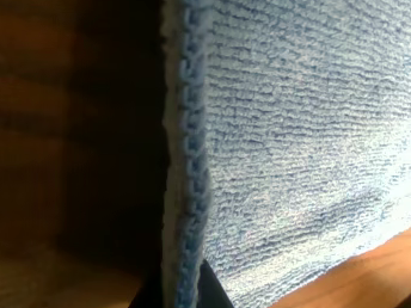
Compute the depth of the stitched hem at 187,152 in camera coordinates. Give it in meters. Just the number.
0.071
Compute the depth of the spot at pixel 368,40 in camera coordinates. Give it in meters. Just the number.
0.112
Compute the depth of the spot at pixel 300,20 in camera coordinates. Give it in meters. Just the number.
0.088
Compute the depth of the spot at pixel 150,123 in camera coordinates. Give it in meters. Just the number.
0.072
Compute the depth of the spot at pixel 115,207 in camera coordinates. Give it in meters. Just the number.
0.077
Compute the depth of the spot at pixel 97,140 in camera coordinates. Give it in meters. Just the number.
0.066
